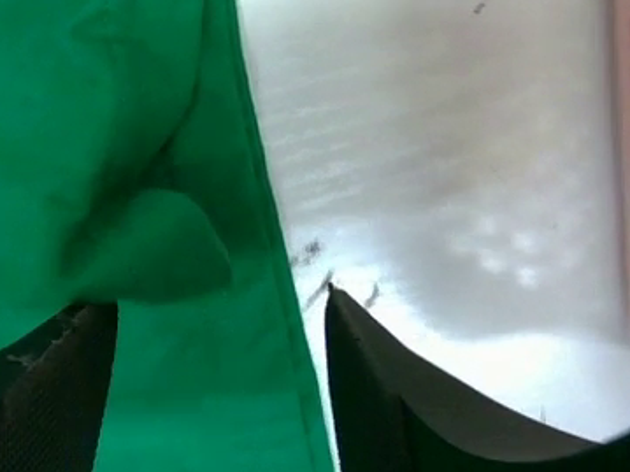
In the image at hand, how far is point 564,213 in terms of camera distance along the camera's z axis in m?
0.193

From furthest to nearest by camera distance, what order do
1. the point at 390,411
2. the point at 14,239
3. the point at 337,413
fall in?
the point at 14,239 > the point at 337,413 > the point at 390,411

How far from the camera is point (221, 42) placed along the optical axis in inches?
6.15

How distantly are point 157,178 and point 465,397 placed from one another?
3.86 inches

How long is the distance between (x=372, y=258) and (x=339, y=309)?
4.9 centimetres

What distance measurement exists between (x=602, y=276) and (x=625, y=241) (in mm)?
11

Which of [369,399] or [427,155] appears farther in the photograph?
[427,155]

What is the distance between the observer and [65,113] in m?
0.152

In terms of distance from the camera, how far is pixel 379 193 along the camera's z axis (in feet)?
0.587

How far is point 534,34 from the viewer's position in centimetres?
17.4

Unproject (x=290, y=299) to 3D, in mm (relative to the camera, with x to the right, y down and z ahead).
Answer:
(-7, 17, 182)

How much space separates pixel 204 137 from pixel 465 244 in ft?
0.249

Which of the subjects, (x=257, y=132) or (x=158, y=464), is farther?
(x=158, y=464)

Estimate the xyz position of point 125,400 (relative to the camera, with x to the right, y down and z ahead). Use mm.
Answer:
(-51, 44, 180)

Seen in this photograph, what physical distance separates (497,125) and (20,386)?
0.134 metres

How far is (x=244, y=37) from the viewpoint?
0.520 ft

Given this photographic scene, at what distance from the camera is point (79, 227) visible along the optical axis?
0.160 meters

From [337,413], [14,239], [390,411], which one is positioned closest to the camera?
[390,411]

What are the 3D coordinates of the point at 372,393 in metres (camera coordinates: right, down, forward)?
(0.008, 0.022, 0.099)

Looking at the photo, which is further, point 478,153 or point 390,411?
point 478,153

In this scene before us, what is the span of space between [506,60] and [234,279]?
8.7 cm

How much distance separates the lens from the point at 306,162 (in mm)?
172

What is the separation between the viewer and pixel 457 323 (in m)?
0.197
